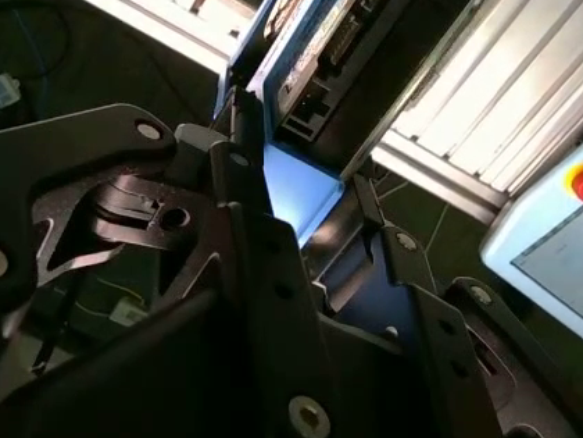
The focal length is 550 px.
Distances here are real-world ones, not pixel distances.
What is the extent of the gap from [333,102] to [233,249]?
0.064 metres

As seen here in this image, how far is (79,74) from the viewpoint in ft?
4.265

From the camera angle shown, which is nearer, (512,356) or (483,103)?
(512,356)

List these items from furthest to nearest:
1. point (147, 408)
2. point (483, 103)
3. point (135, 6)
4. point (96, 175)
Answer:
1. point (483, 103)
2. point (135, 6)
3. point (96, 175)
4. point (147, 408)

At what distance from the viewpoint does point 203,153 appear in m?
0.121

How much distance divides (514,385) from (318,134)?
7.2 cm

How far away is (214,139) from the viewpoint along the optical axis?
0.429 ft

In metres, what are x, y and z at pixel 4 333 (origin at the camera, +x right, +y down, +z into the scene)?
(-0.035, 0.014, 0.066)

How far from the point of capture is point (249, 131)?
13.4cm

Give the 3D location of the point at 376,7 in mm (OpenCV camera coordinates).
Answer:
(20, -50, 129)

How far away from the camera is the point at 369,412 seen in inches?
3.25

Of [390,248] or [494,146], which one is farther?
[494,146]

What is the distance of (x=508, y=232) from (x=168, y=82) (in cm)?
99.2

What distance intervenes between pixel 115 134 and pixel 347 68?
0.062 metres

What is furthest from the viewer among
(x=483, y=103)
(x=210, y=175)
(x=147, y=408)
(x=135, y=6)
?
(x=483, y=103)

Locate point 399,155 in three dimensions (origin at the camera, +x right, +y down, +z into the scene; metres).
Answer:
(0.105, -0.063, 0.547)

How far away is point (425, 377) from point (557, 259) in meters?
0.550

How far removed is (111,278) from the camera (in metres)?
1.633

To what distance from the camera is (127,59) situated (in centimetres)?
128.7

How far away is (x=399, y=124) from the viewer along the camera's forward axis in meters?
0.528

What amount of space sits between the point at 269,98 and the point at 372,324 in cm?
7.1

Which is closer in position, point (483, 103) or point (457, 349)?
point (457, 349)

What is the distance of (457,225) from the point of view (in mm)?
1647
